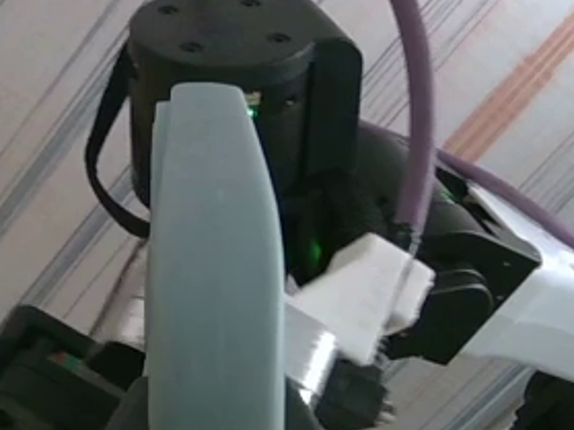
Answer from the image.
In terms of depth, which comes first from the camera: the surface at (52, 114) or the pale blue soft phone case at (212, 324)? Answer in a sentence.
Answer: When the surface at (52, 114) and the pale blue soft phone case at (212, 324) are compared by distance to the camera, the closer is the pale blue soft phone case at (212, 324).
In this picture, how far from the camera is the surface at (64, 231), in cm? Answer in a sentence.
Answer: The surface at (64, 231) has a depth from the camera of 72.2 centimeters.
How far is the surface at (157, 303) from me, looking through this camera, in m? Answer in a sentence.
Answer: The distance between the lens and the surface at (157, 303) is 0.073 meters.
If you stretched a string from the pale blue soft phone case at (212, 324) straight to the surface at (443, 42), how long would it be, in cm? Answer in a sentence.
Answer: A straight line from the pale blue soft phone case at (212, 324) to the surface at (443, 42) would be 66.4 centimeters long.
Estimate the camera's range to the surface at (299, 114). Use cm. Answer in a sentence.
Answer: Seen from the camera, the surface at (299, 114) lies at a depth of 24.8 centimeters.
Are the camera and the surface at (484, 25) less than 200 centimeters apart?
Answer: Yes
